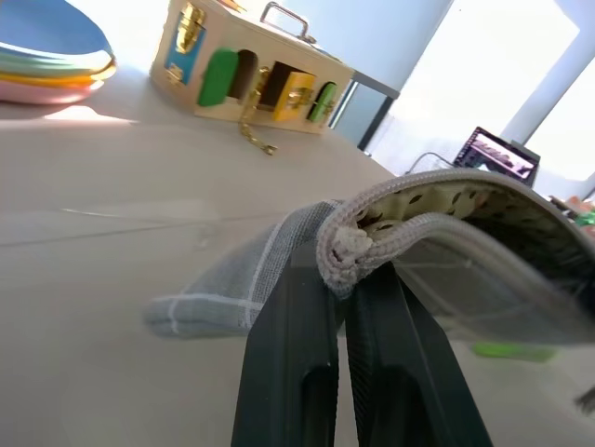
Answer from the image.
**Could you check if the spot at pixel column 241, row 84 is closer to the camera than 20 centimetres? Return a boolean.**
false

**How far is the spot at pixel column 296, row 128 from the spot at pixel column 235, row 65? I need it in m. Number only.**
0.201

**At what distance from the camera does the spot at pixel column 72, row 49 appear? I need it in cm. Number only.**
34.7

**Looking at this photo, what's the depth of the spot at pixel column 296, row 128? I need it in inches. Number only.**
25.0

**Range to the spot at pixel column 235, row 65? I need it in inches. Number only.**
17.7

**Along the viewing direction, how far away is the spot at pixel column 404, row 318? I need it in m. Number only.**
0.064

